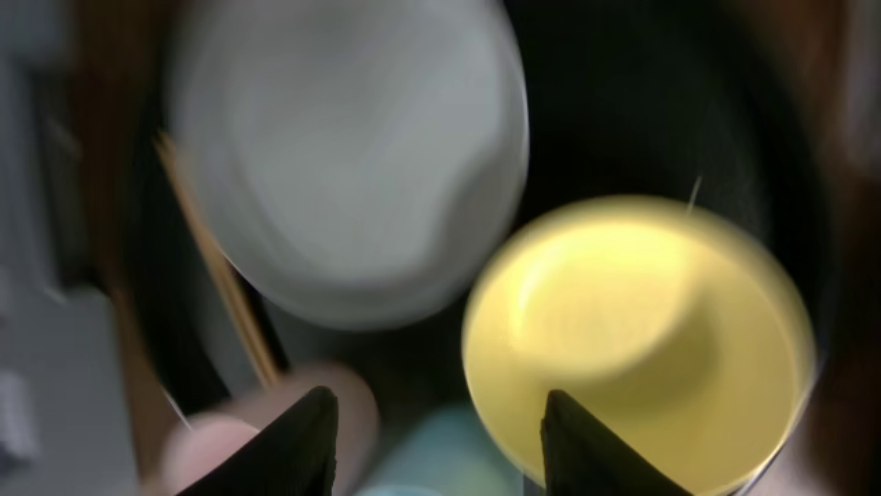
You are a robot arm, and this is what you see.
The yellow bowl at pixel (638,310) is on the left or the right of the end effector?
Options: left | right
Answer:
right
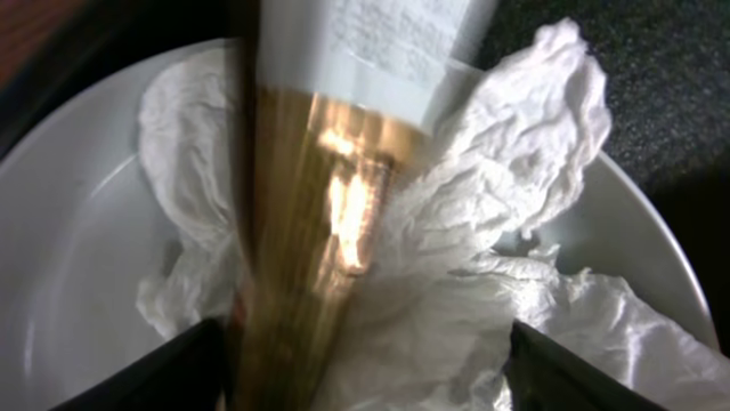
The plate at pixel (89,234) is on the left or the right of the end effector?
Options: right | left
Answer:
left
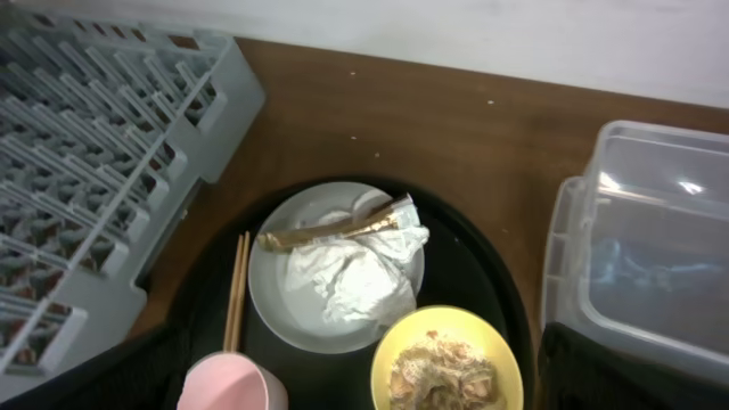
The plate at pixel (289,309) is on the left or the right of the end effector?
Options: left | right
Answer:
left
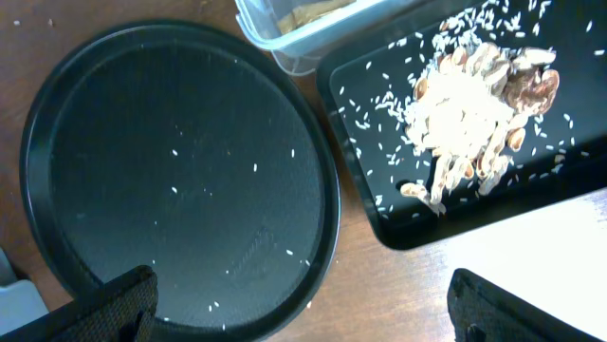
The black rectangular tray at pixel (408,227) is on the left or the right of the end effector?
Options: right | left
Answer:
right
